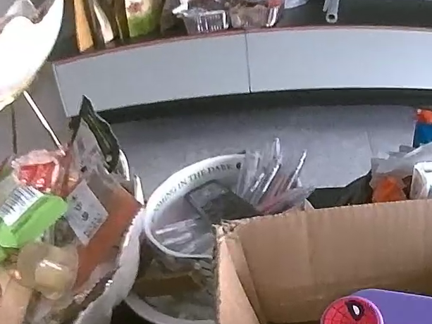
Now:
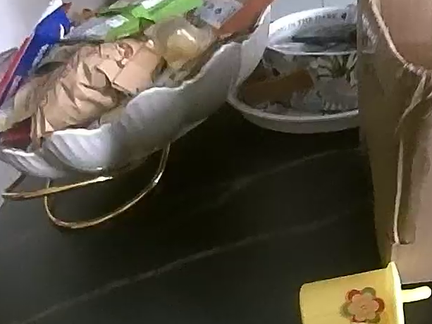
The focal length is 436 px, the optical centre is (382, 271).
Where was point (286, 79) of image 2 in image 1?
[173, 279]
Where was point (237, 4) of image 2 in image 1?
[102, 211]
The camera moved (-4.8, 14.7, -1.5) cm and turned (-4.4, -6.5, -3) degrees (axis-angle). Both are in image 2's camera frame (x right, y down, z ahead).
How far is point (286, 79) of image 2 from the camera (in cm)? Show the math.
In image 1: (173, 279)
Lens distortion: too large to triangulate
Depth by eye ≈ 36.2 cm
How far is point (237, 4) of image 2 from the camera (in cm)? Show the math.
In image 1: (102, 211)
Lens distortion: too large to triangulate
Depth by eye ≈ 29.8 cm
